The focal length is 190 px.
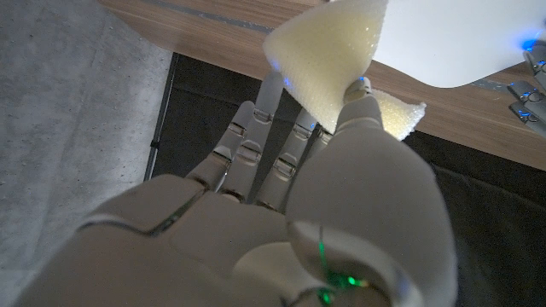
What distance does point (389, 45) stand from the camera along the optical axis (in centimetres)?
24.8

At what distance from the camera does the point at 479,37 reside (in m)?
0.195

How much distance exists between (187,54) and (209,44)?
20.2 cm

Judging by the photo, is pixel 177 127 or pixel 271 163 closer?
pixel 271 163

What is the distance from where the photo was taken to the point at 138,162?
0.810 m

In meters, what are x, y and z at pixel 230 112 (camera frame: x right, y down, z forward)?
(-0.159, -0.155, 0.660)

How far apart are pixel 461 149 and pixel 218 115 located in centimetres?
72.1

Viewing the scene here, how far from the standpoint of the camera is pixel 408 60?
260 millimetres

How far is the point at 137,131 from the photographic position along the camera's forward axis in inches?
30.00

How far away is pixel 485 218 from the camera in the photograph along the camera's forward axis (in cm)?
46.8

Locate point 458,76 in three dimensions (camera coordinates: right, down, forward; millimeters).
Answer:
(242, -103, 252)

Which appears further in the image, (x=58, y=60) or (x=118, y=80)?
(x=118, y=80)

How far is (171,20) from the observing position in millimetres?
465

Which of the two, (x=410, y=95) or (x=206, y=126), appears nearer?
(x=410, y=95)

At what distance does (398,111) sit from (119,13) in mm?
753

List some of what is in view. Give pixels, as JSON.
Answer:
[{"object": "pale yellow sponge", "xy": [328, 55]}]

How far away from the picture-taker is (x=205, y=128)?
0.688 metres

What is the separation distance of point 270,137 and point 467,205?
0.551 meters
